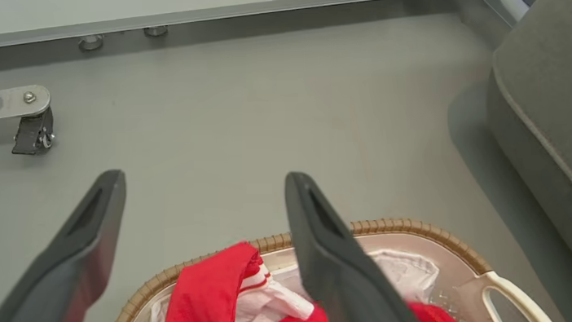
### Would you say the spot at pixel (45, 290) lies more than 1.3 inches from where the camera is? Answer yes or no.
yes

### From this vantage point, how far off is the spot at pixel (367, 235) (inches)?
~13.4 inches

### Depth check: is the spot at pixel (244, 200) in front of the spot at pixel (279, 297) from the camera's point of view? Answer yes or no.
no

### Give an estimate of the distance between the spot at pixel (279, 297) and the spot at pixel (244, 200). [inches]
~7.5 inches

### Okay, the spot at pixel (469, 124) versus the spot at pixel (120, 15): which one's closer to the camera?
the spot at pixel (120, 15)

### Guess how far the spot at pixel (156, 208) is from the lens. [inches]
~18.1 inches

